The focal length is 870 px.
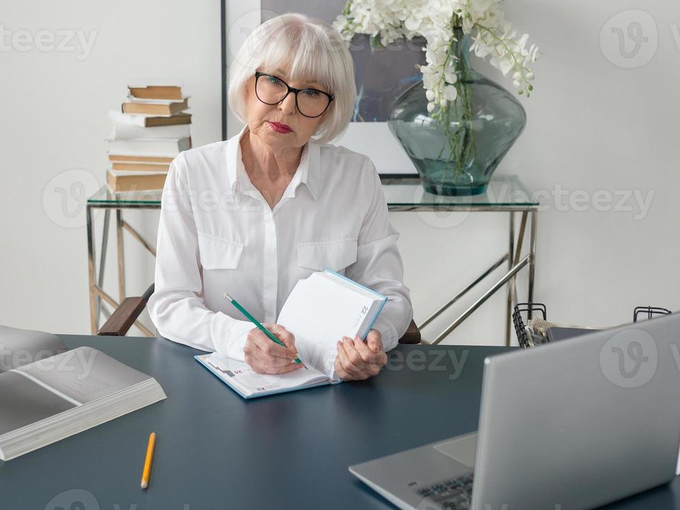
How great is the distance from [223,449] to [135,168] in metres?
1.59

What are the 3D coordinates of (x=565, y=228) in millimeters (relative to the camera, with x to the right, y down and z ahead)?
(781, -94, 3050)

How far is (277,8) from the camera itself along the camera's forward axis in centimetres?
285

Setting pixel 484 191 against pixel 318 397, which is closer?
pixel 318 397

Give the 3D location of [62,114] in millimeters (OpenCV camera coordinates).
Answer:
(-967, -491, 2986)

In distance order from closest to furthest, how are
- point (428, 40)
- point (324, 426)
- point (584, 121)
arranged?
point (324, 426)
point (428, 40)
point (584, 121)

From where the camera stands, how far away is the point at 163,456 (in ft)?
4.06

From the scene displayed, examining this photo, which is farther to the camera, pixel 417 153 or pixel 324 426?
pixel 417 153

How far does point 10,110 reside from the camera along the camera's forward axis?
118 inches

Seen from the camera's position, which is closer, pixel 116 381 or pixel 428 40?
pixel 116 381

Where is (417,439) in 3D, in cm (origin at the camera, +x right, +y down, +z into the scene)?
(11, 27, 131)

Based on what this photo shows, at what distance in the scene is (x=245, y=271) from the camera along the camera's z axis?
2.01 m

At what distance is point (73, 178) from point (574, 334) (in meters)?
2.10

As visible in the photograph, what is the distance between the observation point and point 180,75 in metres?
2.94

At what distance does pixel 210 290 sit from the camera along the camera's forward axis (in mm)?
2000

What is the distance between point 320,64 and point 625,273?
164cm

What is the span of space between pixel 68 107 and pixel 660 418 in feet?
7.84

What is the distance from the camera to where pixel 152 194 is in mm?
2655

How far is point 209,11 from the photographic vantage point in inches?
114

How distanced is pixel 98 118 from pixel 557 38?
158cm

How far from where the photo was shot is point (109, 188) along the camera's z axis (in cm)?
271

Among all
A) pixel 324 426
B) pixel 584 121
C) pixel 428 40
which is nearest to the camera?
pixel 324 426

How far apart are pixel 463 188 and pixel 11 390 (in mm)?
1631
